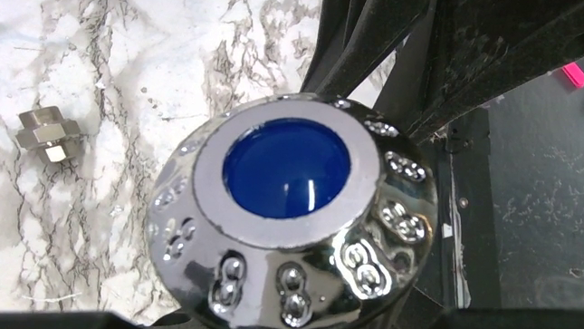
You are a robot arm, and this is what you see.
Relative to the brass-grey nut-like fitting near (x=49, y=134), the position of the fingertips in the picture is lower.
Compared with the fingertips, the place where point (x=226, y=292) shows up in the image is lower.
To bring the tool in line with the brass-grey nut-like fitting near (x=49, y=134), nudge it left.
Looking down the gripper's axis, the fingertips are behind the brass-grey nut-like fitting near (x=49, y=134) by 6.1 inches.
